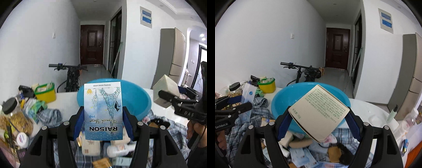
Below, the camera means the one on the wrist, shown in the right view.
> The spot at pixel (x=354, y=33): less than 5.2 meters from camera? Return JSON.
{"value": true}
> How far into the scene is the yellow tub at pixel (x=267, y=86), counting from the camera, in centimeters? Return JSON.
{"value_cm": 49.4}
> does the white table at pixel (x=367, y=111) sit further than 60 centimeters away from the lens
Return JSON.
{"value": false}
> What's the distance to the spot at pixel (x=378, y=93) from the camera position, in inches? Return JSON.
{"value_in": 53.3}
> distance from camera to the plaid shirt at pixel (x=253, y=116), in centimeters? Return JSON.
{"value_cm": 28.2}
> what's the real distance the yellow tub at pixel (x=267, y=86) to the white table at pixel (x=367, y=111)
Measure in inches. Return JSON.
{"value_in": 27.0}
